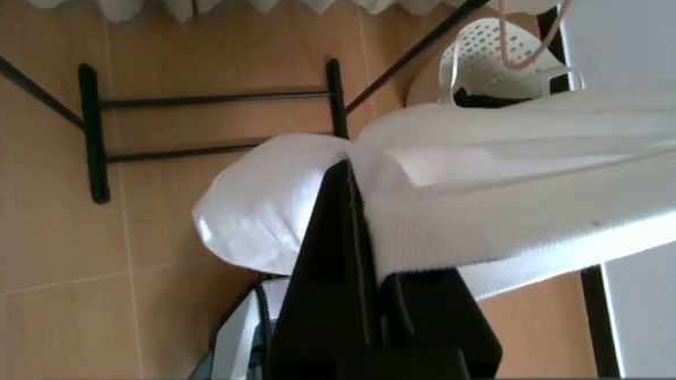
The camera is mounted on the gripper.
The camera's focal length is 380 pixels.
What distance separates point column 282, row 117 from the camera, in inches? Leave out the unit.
48.4
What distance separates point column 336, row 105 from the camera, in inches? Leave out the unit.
49.8
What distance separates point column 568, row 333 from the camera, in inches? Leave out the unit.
59.6
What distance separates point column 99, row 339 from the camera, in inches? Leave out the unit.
40.1
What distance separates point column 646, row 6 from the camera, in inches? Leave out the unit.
48.2
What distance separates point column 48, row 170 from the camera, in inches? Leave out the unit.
39.9
